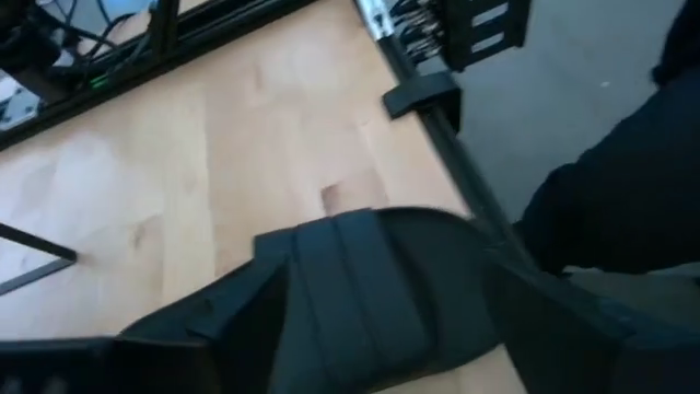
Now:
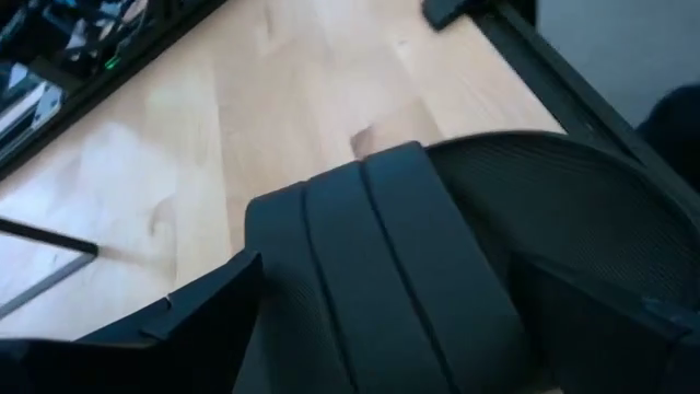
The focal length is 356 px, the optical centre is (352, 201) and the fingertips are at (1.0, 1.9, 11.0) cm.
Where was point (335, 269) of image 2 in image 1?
[314, 291]
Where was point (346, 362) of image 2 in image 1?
[320, 351]
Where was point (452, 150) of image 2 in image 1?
[393, 216]
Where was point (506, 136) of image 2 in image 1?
[430, 211]
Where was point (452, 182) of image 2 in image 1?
[391, 237]
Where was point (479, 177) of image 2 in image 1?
[409, 237]
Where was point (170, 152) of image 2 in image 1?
[155, 175]
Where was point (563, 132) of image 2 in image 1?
[466, 217]
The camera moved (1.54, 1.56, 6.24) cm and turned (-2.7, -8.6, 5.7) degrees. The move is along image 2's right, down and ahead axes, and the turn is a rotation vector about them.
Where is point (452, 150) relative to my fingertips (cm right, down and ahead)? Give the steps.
Match in image 1: (393, 216)
Lens distortion: small
With the camera's turn undone = (393, 216) rotated by (2.7, 8.6, -5.7) degrees = (449, 192)
Shift in y = 192 − 150 = 42 px
Pixels from centre = 192 − 201 = -9 px
Depth = (focal length × move down − pixels from centre × move ahead) ÷ shift = (356 × 1.56 − (-9) × 6.24) ÷ 42 = (555.36 − (-56.16)) ÷ 42 = 611.52 ÷ 42 = 14.6 cm
Right of the camera = (x − centre x) × depth ÷ focal length = (452 − 352) × 14.6 ÷ 356 = 4.1 cm
Down from the camera = (y − centre y) × depth ÷ focal length = (150 − 201) × 14.6 ÷ 356 = -2.1 cm
Offset = (right, down, depth) − fingertips = (4.1, -2.1, 14.6) − (1.0, 1.9, 11.0) = (3.1, -4.0, 3.6) cm
Between the fingers? no
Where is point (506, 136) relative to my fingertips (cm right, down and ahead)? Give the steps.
Match in image 1: (430, 211)
Lens distortion: small
With the camera's turn undone = (430, 211) rotated by (2.7, 8.6, -5.7) degrees = (488, 183)
Shift in y = 183 − 136 = 47 px
Pixels from centre = 183 − 201 = -18 px
Depth = (focal length × move down − pixels from centre × move ahead) ÷ shift = (356 × 1.56 − (-18) × 6.24) ÷ 47 = (555.36 − (-112.32)) ÷ 47 = 667.68 ÷ 47 = 14.2 cm
Right of the camera = (x − centre x) × depth ÷ focal length = (506 − 352) × 14.2 ÷ 356 = 6.1 cm
Down from the camera = (y − centre y) × depth ÷ focal length = (136 − 201) × 14.2 ÷ 356 = -2.6 cm
Offset = (right, down, depth) − fingertips = (6.1, -2.6, 14.2) − (1.0, 1.9, 11.0) = (5.1, -4.5, 3.2) cm
Between the fingers? no
